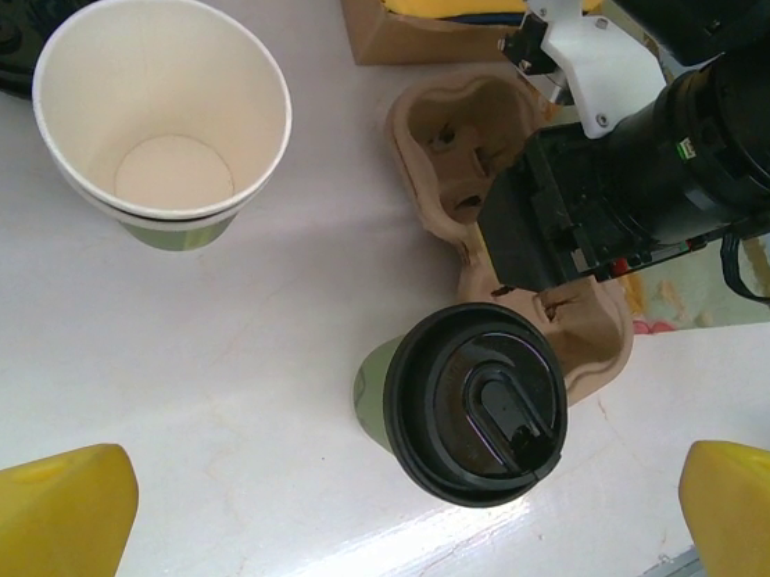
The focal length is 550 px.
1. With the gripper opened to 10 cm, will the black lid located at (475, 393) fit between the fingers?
yes
